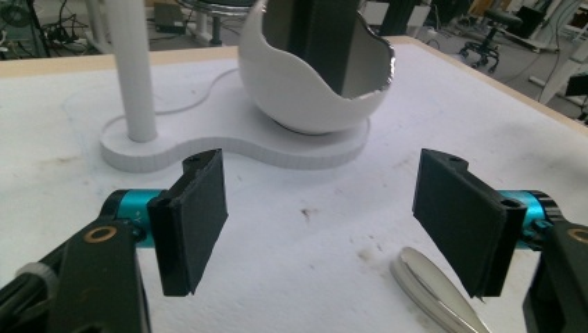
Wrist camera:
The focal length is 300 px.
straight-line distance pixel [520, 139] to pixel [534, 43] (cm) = 425
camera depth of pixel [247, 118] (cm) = 27
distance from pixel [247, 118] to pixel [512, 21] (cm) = 337
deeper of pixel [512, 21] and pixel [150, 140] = pixel [512, 21]
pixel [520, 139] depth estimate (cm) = 39
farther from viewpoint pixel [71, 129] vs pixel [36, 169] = pixel [71, 129]
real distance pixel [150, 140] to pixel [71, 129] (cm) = 7
